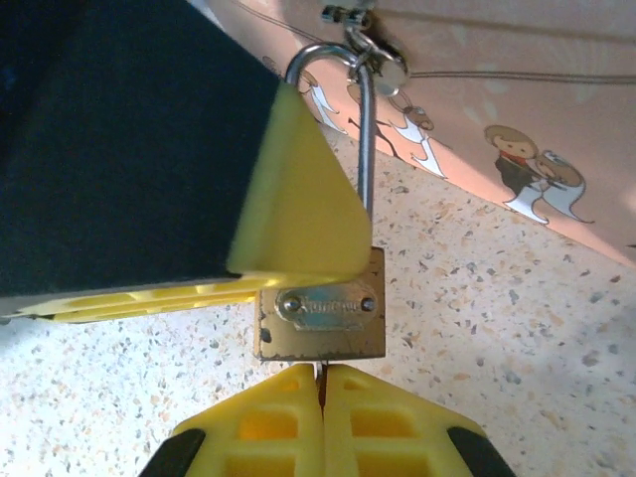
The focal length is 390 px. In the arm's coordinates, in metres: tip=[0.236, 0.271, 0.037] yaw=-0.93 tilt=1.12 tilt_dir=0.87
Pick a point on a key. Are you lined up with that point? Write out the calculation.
Key: at (320, 374)
Where the gripper would land if lowered straight down: (325, 386)
Offset right in the image ≈ 0.003 m
Offset up in the image ≈ 0.000 m
Image right, in the arm's axes = (cos(yaw), sin(yaw)) = (cos(-0.93), sin(-0.93)) = (0.598, -0.802)
Image up, in the arm's axes = (-sin(yaw), cos(yaw)) = (0.802, 0.598)
Move = offset right × image right + offset up × image up = 0.003 × (0.598, -0.802) + 0.000 × (0.802, 0.598) = (0.002, -0.002) m
Goal = tip + move = (0.236, 0.271) + (0.002, -0.002) = (0.238, 0.269) m
Distance to move = √(0.002² + (-0.002)²) = 0.003 m
Lined up (within 0.02 m)? 0.003 < 0.02, so yes
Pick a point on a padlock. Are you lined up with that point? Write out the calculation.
Padlock: at (320, 316)
Where the gripper would land if lowered straight down: (325, 386)
Offset right in the image ≈ 0.006 m
Offset up in the image ≈ 0.010 m
Image right, in the arm's axes = (cos(yaw), sin(yaw)) = (cos(-0.93), sin(-0.93)) = (0.598, -0.802)
Image up, in the arm's axes = (-sin(yaw), cos(yaw)) = (0.802, 0.598)
Move = offset right × image right + offset up × image up = 0.006 × (0.598, -0.802) + 0.010 × (0.802, 0.598) = (0.012, 0.001) m
Goal = tip + move = (0.236, 0.271) + (0.012, 0.001) = (0.248, 0.272) m
Distance to move = √(0.012² + 0.001²) = 0.012 m
Lined up (within 0.02 m)? 0.012 < 0.02, so yes
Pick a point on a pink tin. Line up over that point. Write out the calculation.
Pink tin: at (517, 89)
Where the gripper would land if lowered straight down: (325, 386)
Offset right in the image ≈ 0.055 m
Offset up in the image ≈ 0.041 m
Image right, in the arm's axes = (cos(yaw), sin(yaw)) = (cos(-0.93), sin(-0.93)) = (0.598, -0.802)
Image up, in the arm's axes = (-sin(yaw), cos(yaw)) = (0.802, 0.598)
Move = offset right × image right + offset up × image up = 0.055 × (0.598, -0.802) + 0.041 × (0.802, 0.598) = (0.066, -0.020) m
Goal = tip + move = (0.236, 0.271) + (0.066, -0.020) = (0.302, 0.251) m
Distance to move = √(0.066² + (-0.020)²) = 0.069 m
Lined up already (within 0.02 m)? 0.069 ≥ 0.02, so no
